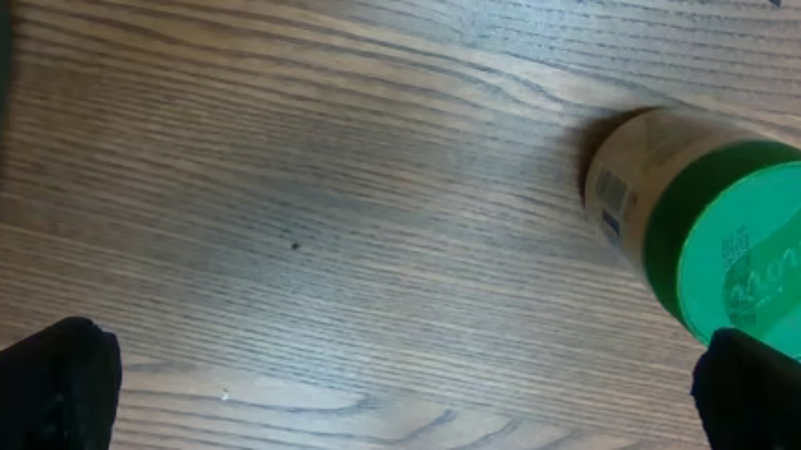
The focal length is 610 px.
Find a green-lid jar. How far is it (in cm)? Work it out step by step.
Position in the image: (751, 229)
Edges: (697, 336), (769, 140)
Apparent span = sqrt((769 - 697)^2 + (336 - 140)^2) = 209 px
Physical span ≈ 6.2 cm
Depth = focal length * physical span / apparent span = 610 * 6.2 / 209 = 18.1 cm
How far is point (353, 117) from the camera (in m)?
0.25
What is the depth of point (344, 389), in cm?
27.4
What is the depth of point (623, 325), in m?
0.27
